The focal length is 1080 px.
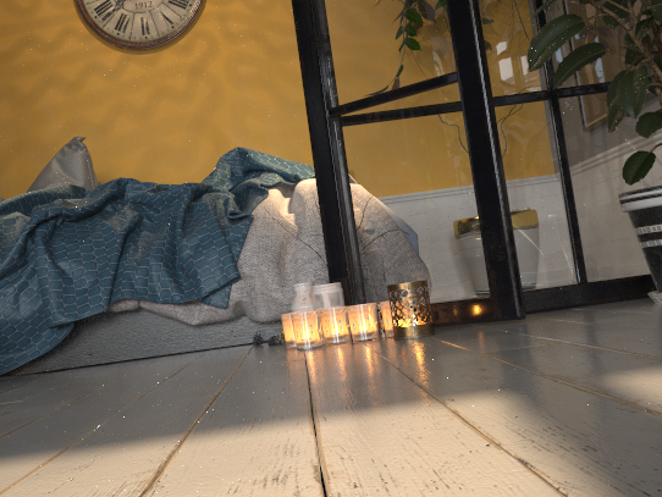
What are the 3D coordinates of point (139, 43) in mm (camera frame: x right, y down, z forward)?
(-1041, -1116, 5811)

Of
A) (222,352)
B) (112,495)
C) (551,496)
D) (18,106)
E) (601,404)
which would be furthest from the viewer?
(18,106)

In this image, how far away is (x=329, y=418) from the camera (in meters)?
1.33

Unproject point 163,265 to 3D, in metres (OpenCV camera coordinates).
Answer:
(-0.55, 0.05, 3.55)

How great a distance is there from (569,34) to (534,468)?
203 cm

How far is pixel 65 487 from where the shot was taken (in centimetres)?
105

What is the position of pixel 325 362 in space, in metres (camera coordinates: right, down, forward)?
(-0.01, 0.24, 2.32)

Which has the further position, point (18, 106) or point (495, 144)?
point (18, 106)

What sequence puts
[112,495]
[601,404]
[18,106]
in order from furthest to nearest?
[18,106] > [601,404] > [112,495]

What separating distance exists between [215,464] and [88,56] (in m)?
5.07

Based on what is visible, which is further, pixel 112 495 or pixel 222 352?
pixel 222 352

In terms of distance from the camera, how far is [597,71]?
3230 mm

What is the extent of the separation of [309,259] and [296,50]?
8.57 ft

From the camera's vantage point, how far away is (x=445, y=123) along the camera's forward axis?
2873 millimetres

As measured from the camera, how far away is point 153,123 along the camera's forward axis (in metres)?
5.84

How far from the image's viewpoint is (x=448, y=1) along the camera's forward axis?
9.25 ft

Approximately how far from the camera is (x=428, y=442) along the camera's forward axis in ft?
3.39

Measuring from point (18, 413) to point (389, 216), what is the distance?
4.24ft

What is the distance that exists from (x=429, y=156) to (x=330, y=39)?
0.50 meters

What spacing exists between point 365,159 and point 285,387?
1349 mm

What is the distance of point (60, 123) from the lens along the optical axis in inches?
229

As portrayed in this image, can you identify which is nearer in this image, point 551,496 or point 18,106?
point 551,496

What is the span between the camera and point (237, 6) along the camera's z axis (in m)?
5.88
